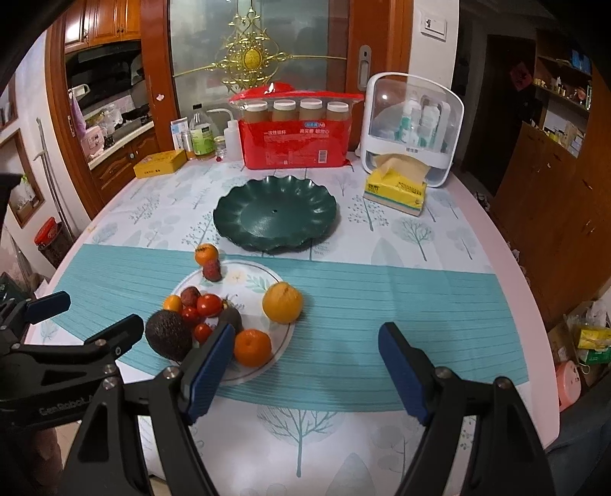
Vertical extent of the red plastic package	215 mm
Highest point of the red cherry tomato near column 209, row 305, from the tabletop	25 mm
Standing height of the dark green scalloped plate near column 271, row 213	20 mm
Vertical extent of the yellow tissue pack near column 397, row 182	99 mm
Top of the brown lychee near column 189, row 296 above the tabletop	26 mm
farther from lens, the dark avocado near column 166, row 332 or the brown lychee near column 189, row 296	the brown lychee
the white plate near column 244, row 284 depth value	346 mm
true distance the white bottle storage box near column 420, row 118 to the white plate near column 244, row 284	602 mm
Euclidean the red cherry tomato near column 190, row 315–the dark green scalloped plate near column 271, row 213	256 mm
